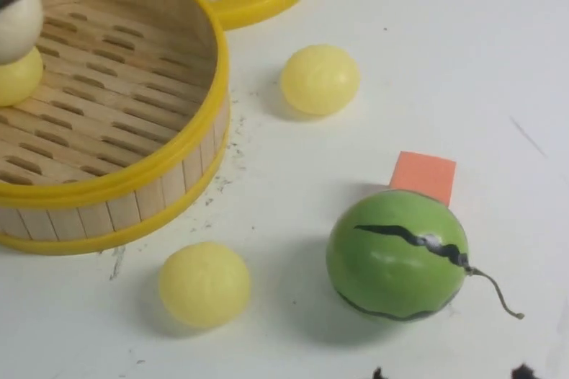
Looking at the green ball located at (397, 265), how wide is it?
[A] 7.3 cm [B] 15.6 cm
A
In this picture, how far from the camera is the green ball located at (397, 265)?
[A] 33.6 cm [B] 47.5 cm [C] 23.8 cm
A
